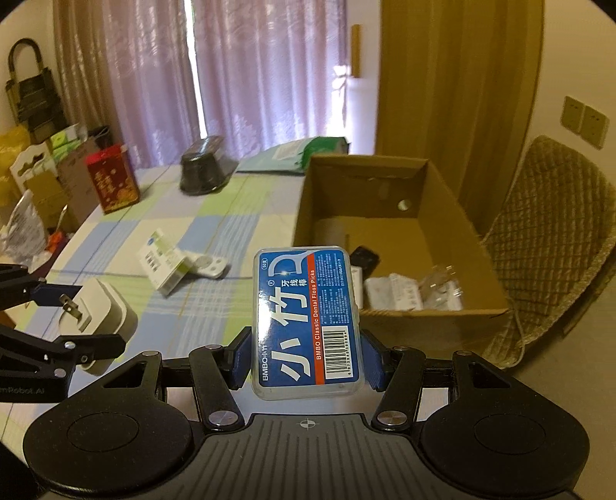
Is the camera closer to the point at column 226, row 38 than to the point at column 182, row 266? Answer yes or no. no
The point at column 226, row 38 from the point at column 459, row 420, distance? 166.4 centimeters
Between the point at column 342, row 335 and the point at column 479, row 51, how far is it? 82.4 centimeters
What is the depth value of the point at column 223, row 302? 40.7 centimeters
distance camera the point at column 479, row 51 49.3 centimeters
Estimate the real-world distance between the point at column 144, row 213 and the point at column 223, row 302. 36.5 centimeters
